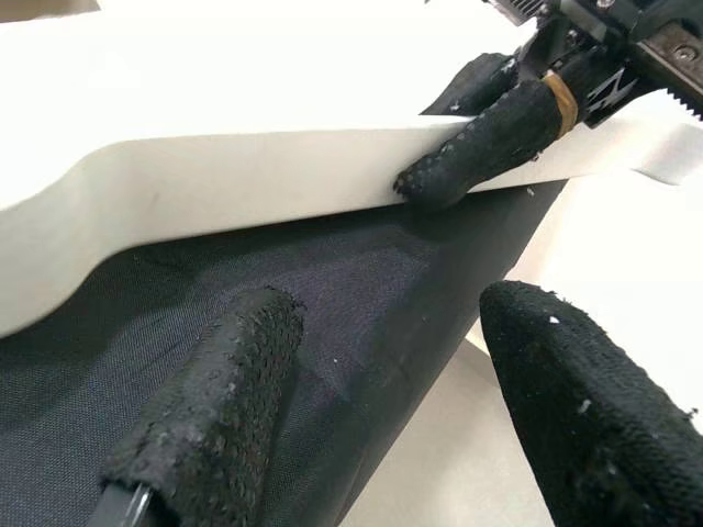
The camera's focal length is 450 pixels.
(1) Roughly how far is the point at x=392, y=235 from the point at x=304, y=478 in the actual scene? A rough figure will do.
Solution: ~4 inches
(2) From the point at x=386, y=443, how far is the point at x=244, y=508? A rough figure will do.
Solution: ~3 inches
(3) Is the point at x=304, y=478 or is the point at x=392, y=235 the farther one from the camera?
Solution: the point at x=392, y=235
